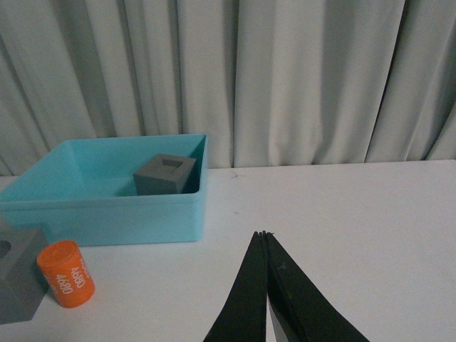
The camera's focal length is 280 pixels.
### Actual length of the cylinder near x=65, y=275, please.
93 millimeters.

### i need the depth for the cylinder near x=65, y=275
I'd estimate 349 millimeters.

